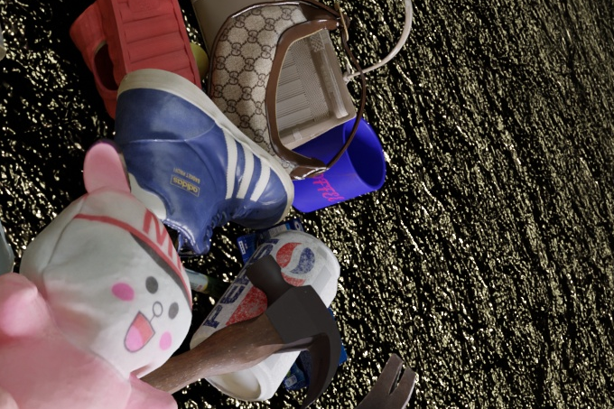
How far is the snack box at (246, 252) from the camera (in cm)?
78.6
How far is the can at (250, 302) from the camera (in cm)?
68.6
